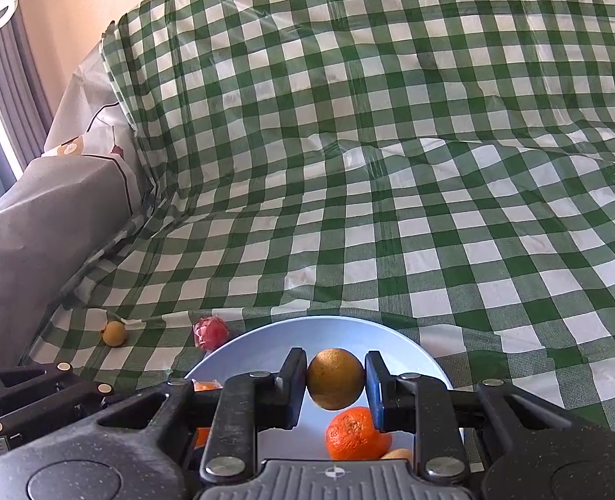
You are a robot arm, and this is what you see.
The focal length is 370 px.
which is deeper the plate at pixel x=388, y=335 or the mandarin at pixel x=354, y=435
plate
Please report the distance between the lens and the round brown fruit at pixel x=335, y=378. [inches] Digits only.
4.7
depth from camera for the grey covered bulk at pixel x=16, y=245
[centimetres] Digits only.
34.9
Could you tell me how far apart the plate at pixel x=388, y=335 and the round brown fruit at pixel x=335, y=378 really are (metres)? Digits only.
0.134
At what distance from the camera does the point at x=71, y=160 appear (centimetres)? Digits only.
49.1
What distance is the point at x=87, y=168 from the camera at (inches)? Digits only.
18.9
